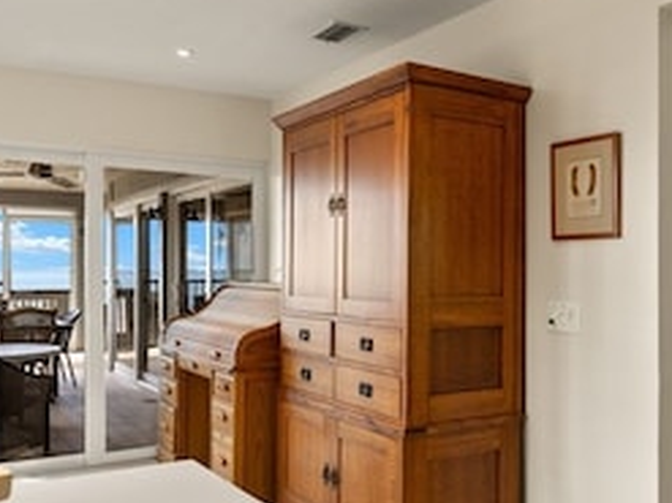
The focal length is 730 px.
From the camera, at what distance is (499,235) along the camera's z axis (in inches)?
125

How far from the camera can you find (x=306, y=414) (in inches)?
142

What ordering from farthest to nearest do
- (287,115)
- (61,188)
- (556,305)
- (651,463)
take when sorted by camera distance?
(61,188)
(287,115)
(556,305)
(651,463)

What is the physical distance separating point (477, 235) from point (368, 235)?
466 mm

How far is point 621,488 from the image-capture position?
8.90 feet

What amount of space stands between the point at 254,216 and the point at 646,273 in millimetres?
3546

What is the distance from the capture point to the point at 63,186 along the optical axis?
5.22 metres

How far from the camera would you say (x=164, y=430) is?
489 cm

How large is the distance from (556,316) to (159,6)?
95.8 inches

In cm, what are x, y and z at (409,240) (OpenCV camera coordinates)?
(31, -4, 291)

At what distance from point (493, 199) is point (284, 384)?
1.50 meters

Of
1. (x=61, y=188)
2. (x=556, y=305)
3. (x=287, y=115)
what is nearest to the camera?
(x=556, y=305)

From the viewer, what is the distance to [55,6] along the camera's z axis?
150 inches

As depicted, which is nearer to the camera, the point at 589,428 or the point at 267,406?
the point at 589,428

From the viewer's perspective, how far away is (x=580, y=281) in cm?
295

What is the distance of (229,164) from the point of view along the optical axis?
18.4 ft

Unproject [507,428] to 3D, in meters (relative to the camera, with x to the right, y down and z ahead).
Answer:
(0.77, 0.78, 3.14)

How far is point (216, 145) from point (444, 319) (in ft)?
9.94

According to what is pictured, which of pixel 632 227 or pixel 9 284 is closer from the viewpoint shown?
pixel 632 227

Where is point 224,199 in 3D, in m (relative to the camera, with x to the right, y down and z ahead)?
(-0.81, -0.38, 5.79)

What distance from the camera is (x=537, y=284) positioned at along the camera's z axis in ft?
10.4

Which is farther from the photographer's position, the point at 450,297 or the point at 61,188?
the point at 61,188

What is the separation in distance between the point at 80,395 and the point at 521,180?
3482 mm
